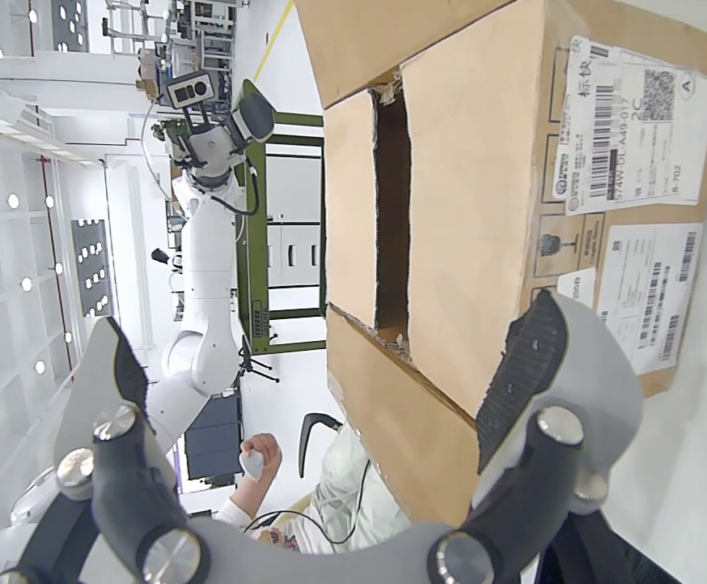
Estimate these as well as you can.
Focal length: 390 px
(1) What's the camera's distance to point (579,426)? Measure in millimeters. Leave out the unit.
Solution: 73
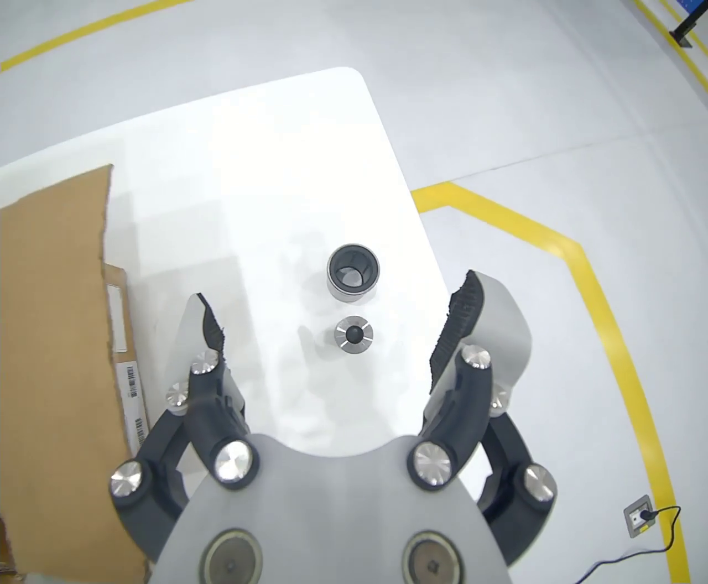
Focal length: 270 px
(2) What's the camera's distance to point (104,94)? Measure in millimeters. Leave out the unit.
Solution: 1077
